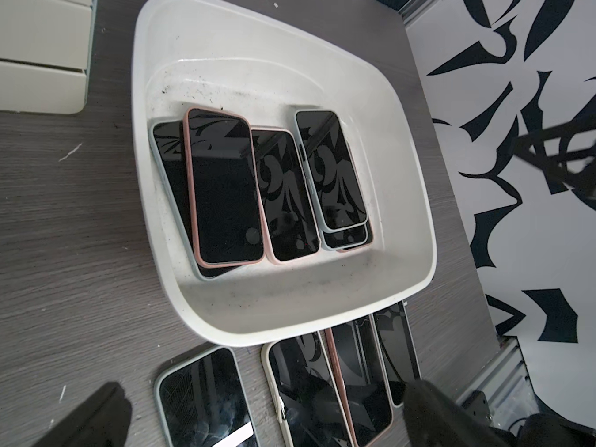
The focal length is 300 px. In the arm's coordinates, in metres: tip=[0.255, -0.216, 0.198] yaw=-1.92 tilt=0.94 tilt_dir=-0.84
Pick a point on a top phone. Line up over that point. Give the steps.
Top phone: pixel (339, 205)
Spot straight below the gripper: (138, 362)
Offset right in the picture ≈ 0.217 m
Offset up in the picture ≈ 0.169 m
Picture right, in the arm's axes = (cos(yaw), sin(yaw)) = (cos(-1.92), sin(-1.92)) = (-0.342, -0.940)
Picture up, in the arm's axes = (-sin(yaw), cos(yaw)) = (0.940, -0.342)
Move = offset right · picture right + offset up · picture up = 0.217 · (-0.342, -0.940) + 0.169 · (0.940, -0.342) = (0.085, -0.262) m
Goal = tip + move = (0.255, -0.216) + (0.085, -0.262) = (0.340, -0.478) m
Distance to move = √(0.085² + (-0.262)²) = 0.275 m
Lined up to begin with (within 0.02 m)? 0.275 ≥ 0.02, so no
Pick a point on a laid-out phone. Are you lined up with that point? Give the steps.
Laid-out phone: pixel (210, 433)
Spot straight below the gripper: (138, 362)
Offset right in the picture ≈ 0.064 m
Offset up in the picture ≈ -0.054 m
Picture right, in the arm's axes = (cos(yaw), sin(yaw)) = (cos(-1.92), sin(-1.92)) = (-0.342, -0.940)
Picture up, in the arm's axes = (-sin(yaw), cos(yaw)) = (0.940, -0.342)
Move = offset right · picture right + offset up · picture up = 0.064 · (-0.342, -0.940) + (-0.054) · (0.940, -0.342) = (-0.073, -0.042) m
Goal = tip + move = (0.255, -0.216) + (-0.073, -0.042) = (0.182, -0.258) m
Distance to move = √((-0.073)² + (-0.042)²) = 0.084 m
Lined up (within 0.02 m)? 0.084 ≥ 0.02, so no
